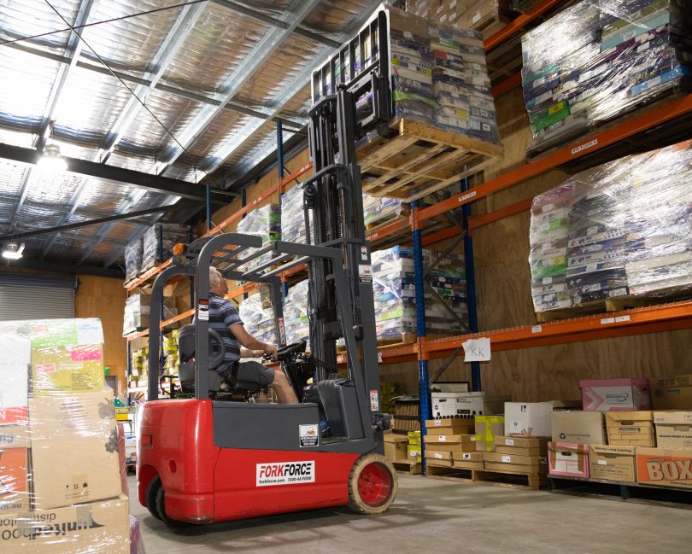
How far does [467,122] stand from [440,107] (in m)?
0.30

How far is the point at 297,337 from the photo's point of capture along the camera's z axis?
7.95 m

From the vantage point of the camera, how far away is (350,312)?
4762 mm

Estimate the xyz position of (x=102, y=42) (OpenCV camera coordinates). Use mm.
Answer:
(-2983, -2883, 7859)

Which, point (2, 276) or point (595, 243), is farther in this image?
point (2, 276)

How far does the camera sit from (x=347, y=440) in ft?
15.0

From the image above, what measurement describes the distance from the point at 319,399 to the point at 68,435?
240 centimetres

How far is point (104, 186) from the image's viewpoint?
12.6 meters

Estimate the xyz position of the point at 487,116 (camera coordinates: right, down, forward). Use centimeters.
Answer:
(127, -145, 577)

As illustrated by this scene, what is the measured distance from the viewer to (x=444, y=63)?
5578mm

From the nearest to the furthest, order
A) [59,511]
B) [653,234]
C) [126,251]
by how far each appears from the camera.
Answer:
[59,511] → [653,234] → [126,251]

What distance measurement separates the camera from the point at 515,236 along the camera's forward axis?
7.10 meters

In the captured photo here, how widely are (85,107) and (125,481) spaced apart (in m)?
8.05

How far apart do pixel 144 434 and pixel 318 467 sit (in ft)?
4.17

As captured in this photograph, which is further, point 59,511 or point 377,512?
point 377,512

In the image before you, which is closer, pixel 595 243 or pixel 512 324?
pixel 595 243

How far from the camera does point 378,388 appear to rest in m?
4.99

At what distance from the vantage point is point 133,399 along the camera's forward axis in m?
15.7

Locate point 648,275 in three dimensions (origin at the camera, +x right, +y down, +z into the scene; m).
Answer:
(2.06, -0.01, 4.37)

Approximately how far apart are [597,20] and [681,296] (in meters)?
2.22

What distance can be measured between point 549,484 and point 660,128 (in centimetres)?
317

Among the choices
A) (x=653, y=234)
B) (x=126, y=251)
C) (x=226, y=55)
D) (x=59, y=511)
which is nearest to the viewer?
(x=59, y=511)

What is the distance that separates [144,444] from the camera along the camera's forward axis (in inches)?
180
